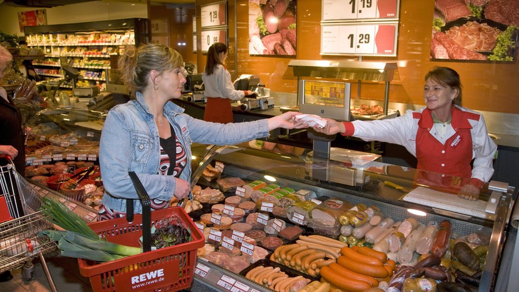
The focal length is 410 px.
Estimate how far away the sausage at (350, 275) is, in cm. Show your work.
Endpoints: (329, 265), (378, 284)
Physical size ≈ 26.4 cm
Apparent size = √((378 - 329)² + (284 - 265)²) = 53 px
Depth = focal length · physical size / apparent size = 410 · 26.4 / 53 = 204.2 cm
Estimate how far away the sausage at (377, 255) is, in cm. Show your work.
Endpoints: (354, 246), (394, 263)
Physical size ≈ 23.1 cm
Apparent size = √((394 - 354)² + (263 - 246)²) = 43 px
Depth = focal length · physical size / apparent size = 410 · 23.1 / 43 = 220.3 cm
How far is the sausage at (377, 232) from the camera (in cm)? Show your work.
Endpoints: (366, 242), (390, 218)
Physical size ≈ 20.0 cm
Apparent size = √((390 - 366)² + (242 - 218)²) = 34 px
Depth = focal length · physical size / apparent size = 410 · 20.0 / 34 = 241.2 cm
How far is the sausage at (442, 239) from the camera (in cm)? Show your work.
Endpoints: (448, 220), (436, 256)
Physical size ≈ 20.3 cm
Apparent size = √((448 - 436)² + (256 - 220)²) = 38 px
Depth = focal length · physical size / apparent size = 410 · 20.3 / 38 = 219.0 cm
